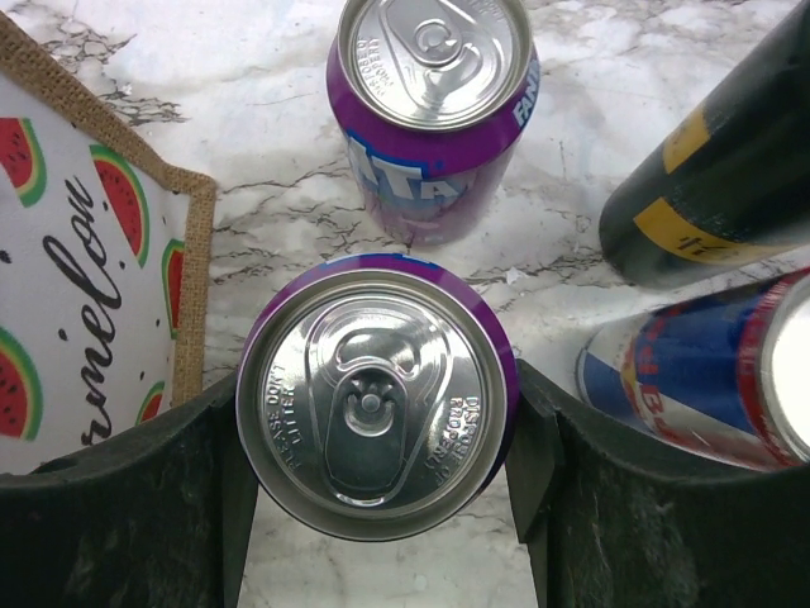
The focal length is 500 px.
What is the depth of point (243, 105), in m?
0.26
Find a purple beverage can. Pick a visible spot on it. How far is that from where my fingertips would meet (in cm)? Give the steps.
Where the fingertips would meet: at (384, 367), depth ~ 14.9 cm
Purple beverage can: at (434, 81), depth ~ 13.6 cm
Ahead = object depth - fingertip depth = 13.6 - 14.9 = -1.3 cm
Right of the fingertips ~ 1.4 cm
Down from the fingertips ~ -8.0 cm
Straight-line distance = sqrt(ahead**2 + right**2 + down**2) = sqrt((-1.3)**2 + 1.4**2 + (-8.0)**2) = 8.2 cm
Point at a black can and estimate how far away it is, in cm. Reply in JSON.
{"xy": [715, 203], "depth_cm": 14.8}
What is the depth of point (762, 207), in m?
0.14
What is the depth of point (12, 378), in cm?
12.3
